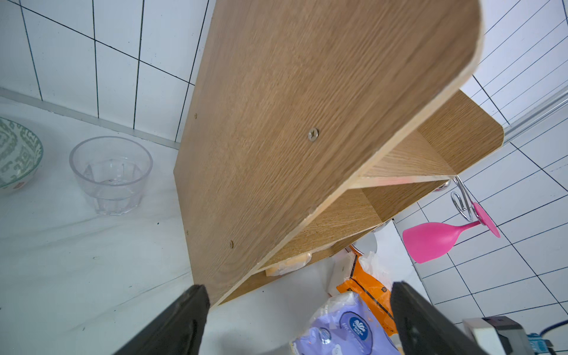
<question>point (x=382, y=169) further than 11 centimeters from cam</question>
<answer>yes</answer>
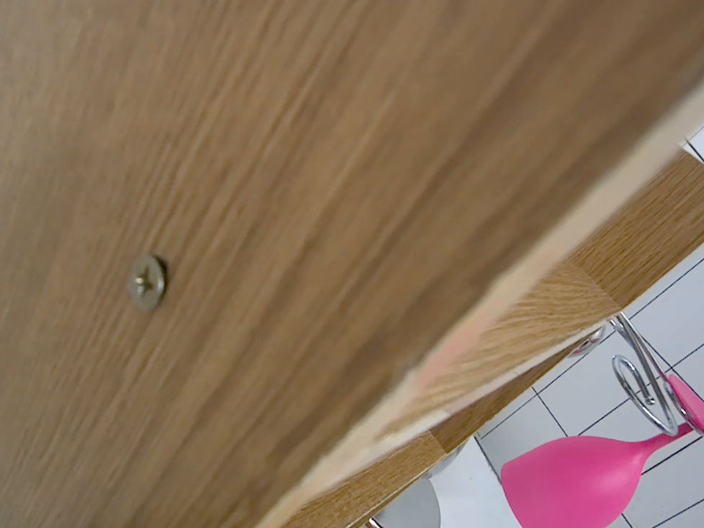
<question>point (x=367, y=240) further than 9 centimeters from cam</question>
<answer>no</answer>
